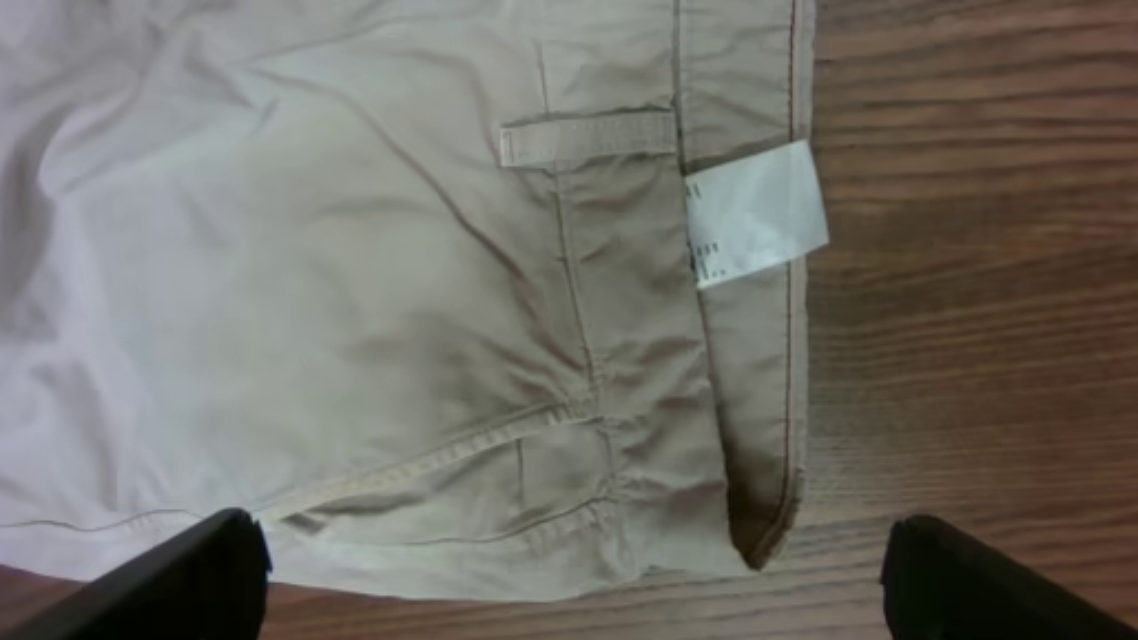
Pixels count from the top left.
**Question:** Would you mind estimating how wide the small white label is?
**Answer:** 4.3 centimetres

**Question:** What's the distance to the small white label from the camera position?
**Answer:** 23.2 centimetres

